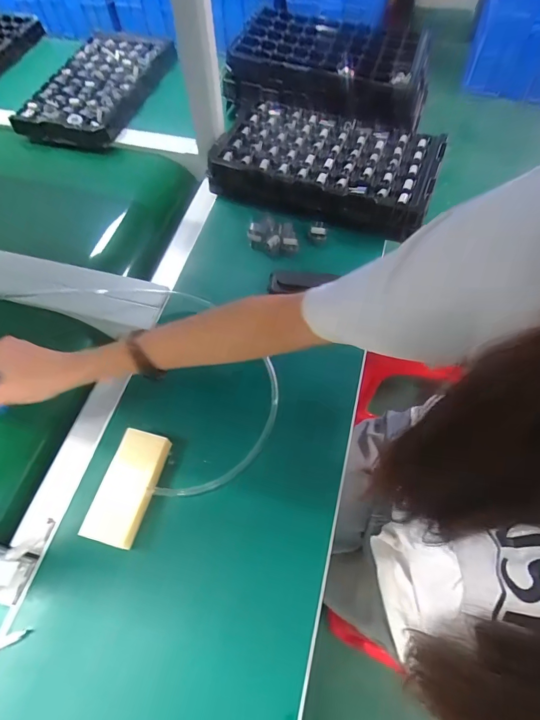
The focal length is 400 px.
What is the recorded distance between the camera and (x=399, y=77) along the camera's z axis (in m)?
0.711

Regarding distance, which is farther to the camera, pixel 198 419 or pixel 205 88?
pixel 205 88

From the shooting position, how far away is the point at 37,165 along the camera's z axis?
83.4 cm

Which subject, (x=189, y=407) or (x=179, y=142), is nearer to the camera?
(x=189, y=407)

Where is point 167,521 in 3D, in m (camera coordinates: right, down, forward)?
(-0.116, 0.184, 0.452)

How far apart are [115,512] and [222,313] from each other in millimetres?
242

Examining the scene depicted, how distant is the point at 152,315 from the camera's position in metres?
0.584

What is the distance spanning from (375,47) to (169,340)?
0.758 meters

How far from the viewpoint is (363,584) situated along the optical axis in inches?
21.11

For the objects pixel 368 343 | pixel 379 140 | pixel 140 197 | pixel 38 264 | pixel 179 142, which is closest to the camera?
pixel 368 343

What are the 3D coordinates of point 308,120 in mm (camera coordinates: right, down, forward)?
(70, -431, 716)

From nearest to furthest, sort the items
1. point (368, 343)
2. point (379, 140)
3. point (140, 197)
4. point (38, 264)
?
point (368, 343) → point (38, 264) → point (379, 140) → point (140, 197)

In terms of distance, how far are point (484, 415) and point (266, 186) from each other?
498 mm

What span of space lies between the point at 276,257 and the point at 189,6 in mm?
359

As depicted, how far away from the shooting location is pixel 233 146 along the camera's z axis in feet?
2.205

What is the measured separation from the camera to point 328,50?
0.785 meters

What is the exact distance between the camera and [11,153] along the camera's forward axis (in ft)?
2.686

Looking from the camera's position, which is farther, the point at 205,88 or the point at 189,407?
the point at 205,88

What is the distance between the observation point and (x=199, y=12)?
55.7 centimetres

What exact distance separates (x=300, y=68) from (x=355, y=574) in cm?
87.8

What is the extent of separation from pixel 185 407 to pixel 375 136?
57.6 centimetres

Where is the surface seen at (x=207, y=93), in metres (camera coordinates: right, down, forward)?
(-0.104, -0.440, 0.658)

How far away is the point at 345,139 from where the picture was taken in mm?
702
